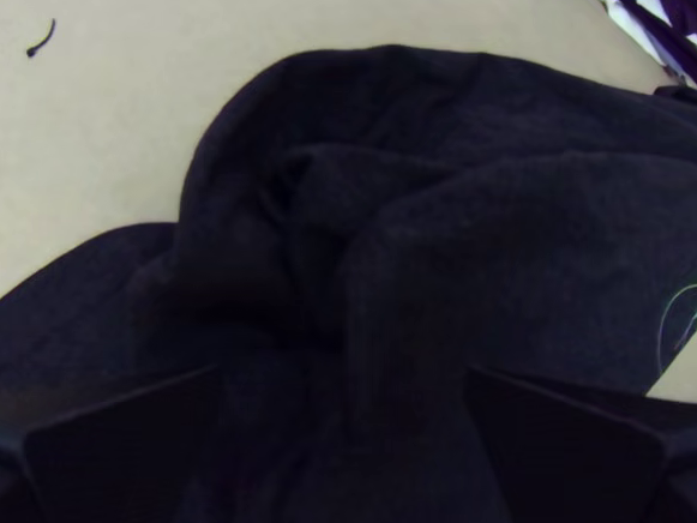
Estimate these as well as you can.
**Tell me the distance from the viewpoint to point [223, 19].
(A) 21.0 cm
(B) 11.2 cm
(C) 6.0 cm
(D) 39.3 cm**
A

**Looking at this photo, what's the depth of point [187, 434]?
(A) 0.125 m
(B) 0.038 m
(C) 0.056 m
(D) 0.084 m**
D

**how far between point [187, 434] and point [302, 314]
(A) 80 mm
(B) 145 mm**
A

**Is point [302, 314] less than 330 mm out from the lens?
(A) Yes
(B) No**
A

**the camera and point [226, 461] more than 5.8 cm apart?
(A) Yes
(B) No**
A

